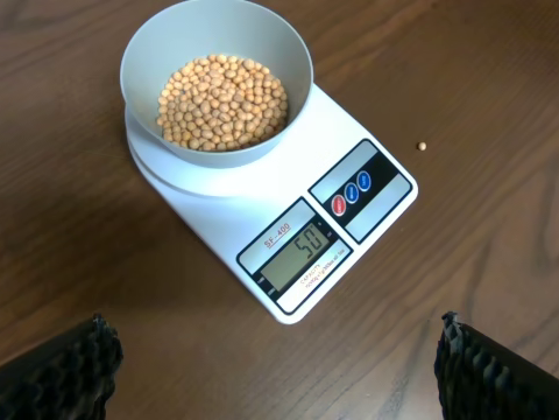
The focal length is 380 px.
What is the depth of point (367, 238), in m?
0.28
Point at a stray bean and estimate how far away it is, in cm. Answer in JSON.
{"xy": [422, 147], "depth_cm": 32.5}
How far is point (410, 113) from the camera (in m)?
0.34
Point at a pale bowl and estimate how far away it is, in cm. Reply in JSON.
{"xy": [149, 58], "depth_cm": 25.3}
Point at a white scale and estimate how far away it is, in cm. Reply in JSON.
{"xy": [211, 201], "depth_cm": 27.2}
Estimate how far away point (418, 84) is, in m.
0.35
